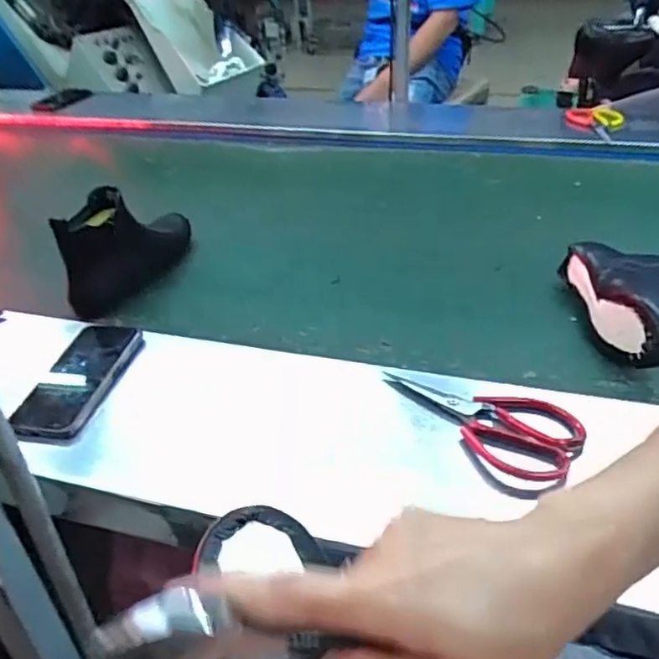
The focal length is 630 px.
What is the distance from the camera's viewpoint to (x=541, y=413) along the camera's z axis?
616 mm

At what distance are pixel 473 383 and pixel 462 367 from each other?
54 millimetres

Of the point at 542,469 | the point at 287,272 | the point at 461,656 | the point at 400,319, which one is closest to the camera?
the point at 461,656

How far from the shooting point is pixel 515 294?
0.871m

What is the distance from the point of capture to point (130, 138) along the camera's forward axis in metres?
1.455

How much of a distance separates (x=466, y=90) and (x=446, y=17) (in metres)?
0.341

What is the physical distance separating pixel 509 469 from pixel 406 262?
474 mm

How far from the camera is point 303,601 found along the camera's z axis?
23.3 cm

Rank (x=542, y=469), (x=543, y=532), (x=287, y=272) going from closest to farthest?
(x=543, y=532) < (x=542, y=469) < (x=287, y=272)

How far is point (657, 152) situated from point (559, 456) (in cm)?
89.2

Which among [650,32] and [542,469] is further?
[650,32]

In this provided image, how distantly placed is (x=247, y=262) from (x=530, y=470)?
56.5cm

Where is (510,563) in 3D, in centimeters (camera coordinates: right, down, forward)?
(7.0, 9.1, 24.2)

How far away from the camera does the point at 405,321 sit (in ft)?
2.572

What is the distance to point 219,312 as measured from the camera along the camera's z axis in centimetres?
88.9

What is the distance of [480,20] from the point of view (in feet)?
6.380

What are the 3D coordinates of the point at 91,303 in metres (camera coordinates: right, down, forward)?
(-0.316, -0.035, 0.834)

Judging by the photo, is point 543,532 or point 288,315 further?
point 288,315

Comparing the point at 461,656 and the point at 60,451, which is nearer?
the point at 461,656

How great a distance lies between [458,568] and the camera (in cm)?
24.1

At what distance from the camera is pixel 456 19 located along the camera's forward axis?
181.7 centimetres

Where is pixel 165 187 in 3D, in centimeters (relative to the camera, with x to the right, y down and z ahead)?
(-29.7, -25.8, 113.9)

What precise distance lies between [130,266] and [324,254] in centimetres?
30.2
